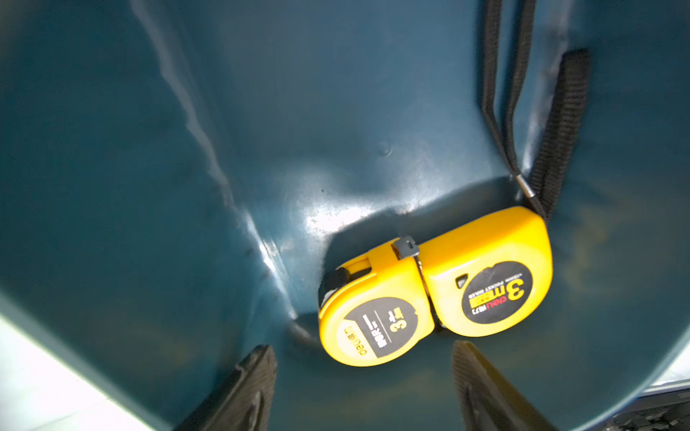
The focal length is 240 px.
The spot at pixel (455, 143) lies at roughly 10 cm from the camera.
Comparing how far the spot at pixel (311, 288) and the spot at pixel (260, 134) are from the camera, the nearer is the spot at pixel (260, 134).
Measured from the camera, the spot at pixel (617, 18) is 8 cm away.
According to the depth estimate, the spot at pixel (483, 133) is 10 cm from the camera.
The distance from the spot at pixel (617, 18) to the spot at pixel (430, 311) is 12 cm.
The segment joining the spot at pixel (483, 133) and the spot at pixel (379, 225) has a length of 6 cm.
